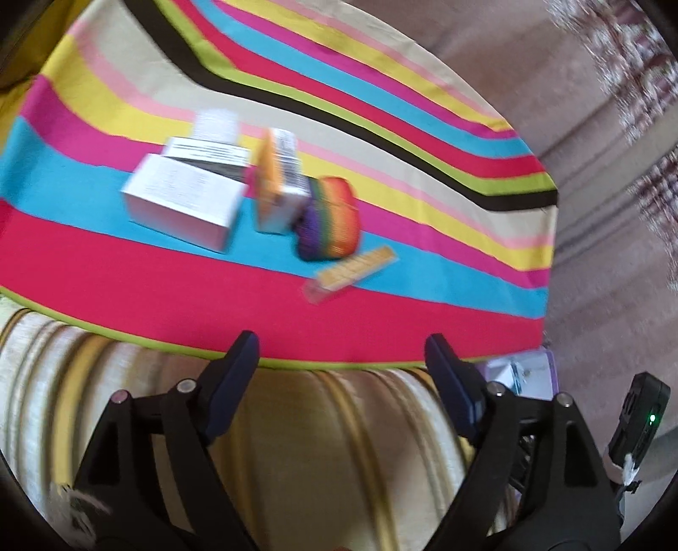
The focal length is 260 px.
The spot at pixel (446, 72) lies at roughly 45.5 centimeters from the camera.
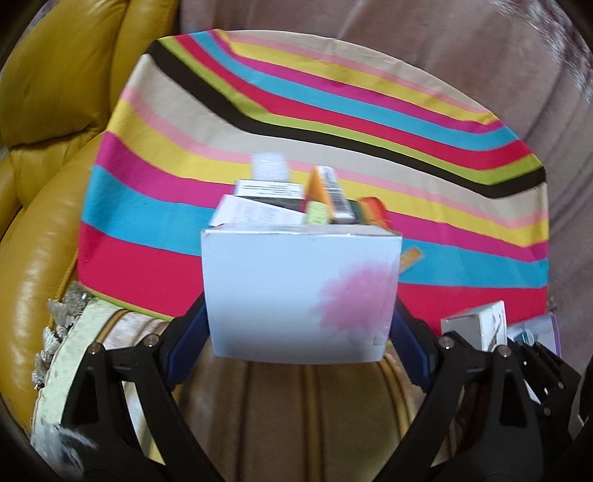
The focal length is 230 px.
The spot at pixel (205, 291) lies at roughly 9.1 centimeters from the camera.
